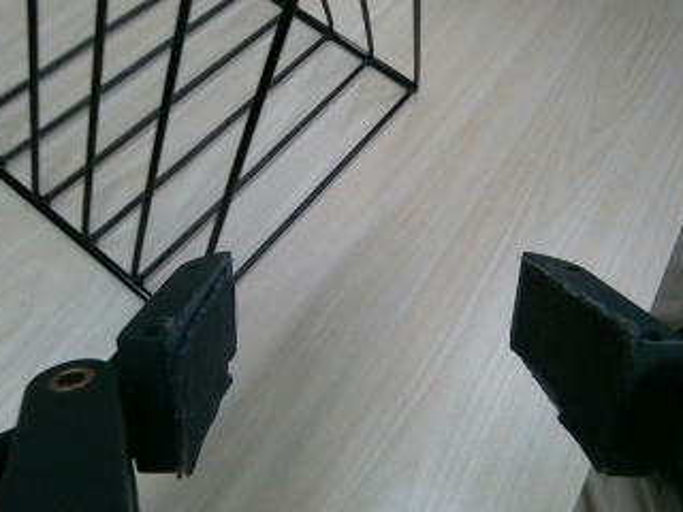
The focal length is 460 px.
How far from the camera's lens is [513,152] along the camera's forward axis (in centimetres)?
27.3

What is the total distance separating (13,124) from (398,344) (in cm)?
22.6

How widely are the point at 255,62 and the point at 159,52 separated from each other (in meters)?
0.055

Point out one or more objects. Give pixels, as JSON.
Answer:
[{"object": "wire rack", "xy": [161, 129]}]

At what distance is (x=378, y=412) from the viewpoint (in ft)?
0.677

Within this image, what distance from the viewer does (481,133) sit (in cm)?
27.5

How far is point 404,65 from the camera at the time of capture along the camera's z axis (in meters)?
0.288

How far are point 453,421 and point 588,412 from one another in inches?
5.61

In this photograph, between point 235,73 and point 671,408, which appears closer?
point 671,408

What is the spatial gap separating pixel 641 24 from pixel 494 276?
245 mm

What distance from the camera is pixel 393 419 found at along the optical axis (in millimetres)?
206

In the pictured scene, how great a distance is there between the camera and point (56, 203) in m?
0.223

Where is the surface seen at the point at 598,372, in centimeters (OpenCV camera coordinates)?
(4.1, 1.8, 7.3)

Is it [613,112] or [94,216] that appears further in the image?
[613,112]

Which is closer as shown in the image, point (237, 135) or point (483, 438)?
point (483, 438)

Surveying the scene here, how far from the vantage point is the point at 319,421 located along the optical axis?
0.201 meters

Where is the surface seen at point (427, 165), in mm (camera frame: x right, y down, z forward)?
(49, -51, 261)

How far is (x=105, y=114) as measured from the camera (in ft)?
0.810
